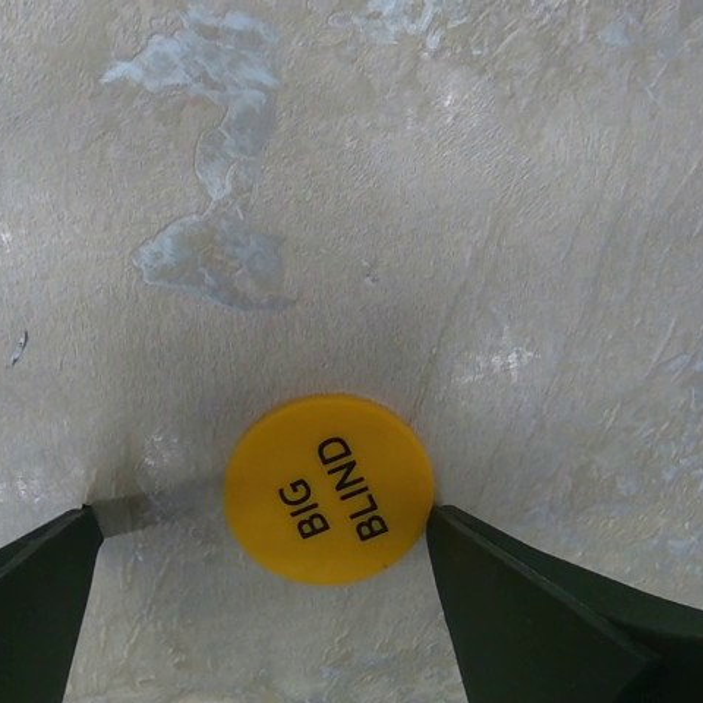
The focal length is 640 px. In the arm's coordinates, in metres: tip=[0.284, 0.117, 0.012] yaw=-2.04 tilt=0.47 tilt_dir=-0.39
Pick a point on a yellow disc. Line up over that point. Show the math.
Yellow disc: at (327, 472)
Spot straight below the gripper: (262, 509)
Offset right in the picture ≈ 0.015 m
Offset up in the picture ≈ 0.010 m
Picture right, in the arm's axes = (cos(yaw), sin(yaw)) = (cos(-2.04), sin(-2.04)) = (-0.452, -0.892)
Picture up, in the arm's axes = (-sin(yaw), cos(yaw)) = (0.892, -0.452)
Move = offset right × picture right + offset up × picture up = 0.015 × (-0.452, -0.892) + 0.010 × (0.892, -0.452) = (0.002, -0.018) m
New position = tip + move = (0.284, 0.117) + (0.002, -0.018) = (0.286, 0.099) m
Distance to move = √(0.002² + (-0.018)²) = 0.018 m
Already lined up (within 0.02 m)? 0.018 < 0.02, so yes
